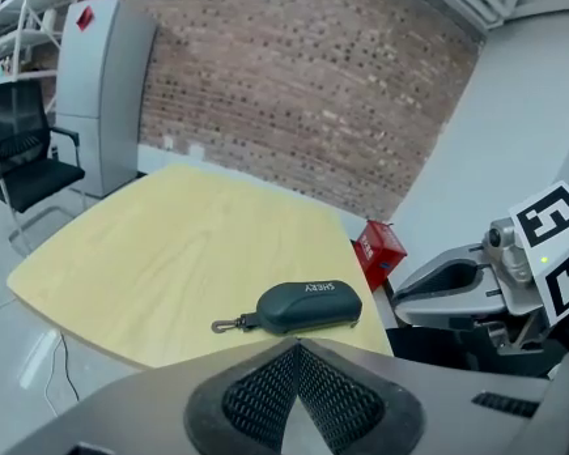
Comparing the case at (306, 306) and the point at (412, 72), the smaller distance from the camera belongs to the case at (306, 306).
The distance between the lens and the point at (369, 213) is 1878 mm.
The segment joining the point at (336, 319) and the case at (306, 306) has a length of 53 mm.
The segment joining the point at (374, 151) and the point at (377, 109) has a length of 352 mm.
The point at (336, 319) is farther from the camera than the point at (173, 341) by 56 mm.
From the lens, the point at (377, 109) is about 1383 mm away.
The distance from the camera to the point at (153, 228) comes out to 326 mm.
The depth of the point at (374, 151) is 1565 mm.
